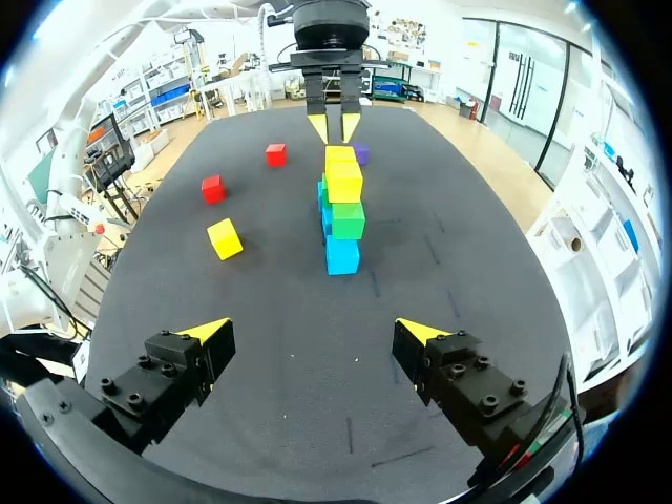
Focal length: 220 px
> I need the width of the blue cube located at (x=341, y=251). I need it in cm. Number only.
3.1
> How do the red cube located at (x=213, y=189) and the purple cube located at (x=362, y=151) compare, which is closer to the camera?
red cube
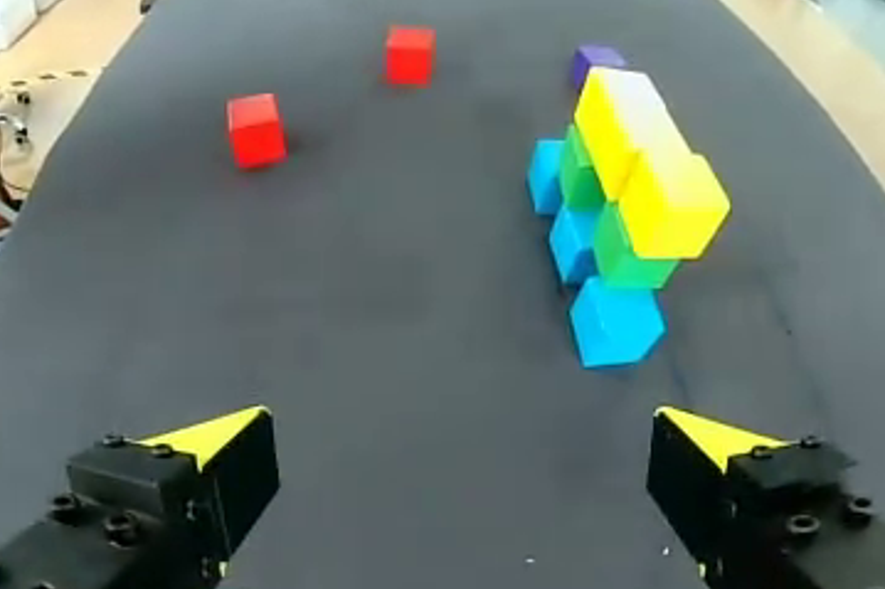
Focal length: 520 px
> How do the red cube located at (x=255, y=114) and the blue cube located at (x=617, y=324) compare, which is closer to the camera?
blue cube
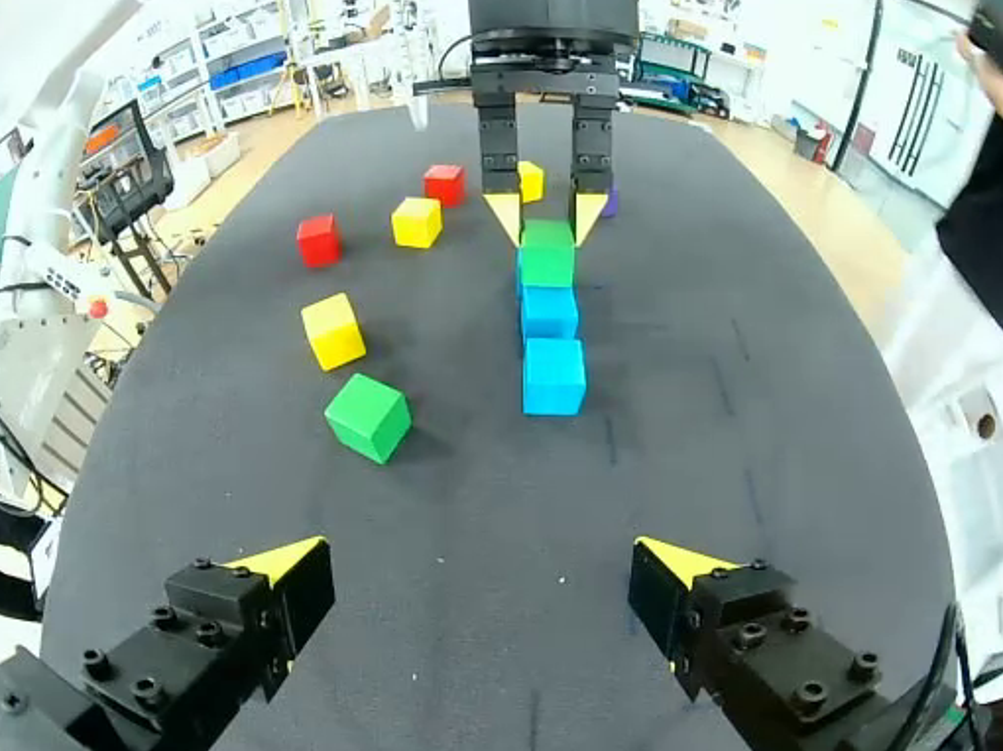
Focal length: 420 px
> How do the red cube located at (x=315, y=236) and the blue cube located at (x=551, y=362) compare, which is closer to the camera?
blue cube
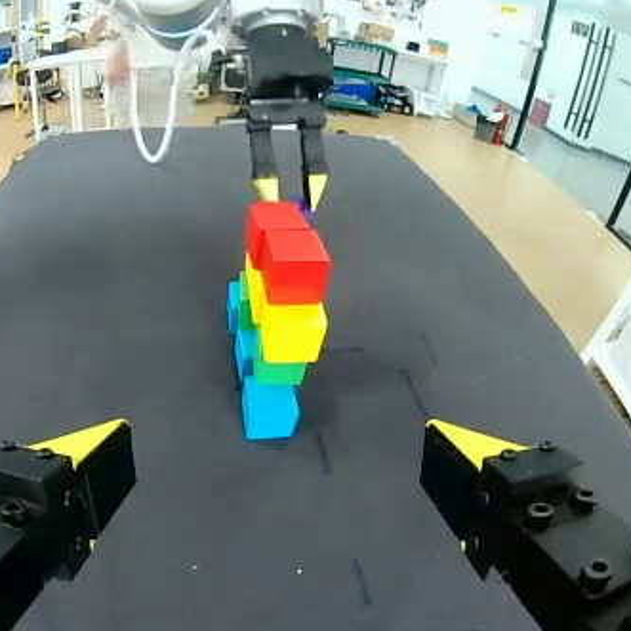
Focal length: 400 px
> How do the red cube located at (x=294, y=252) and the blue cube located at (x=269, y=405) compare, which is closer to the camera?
red cube
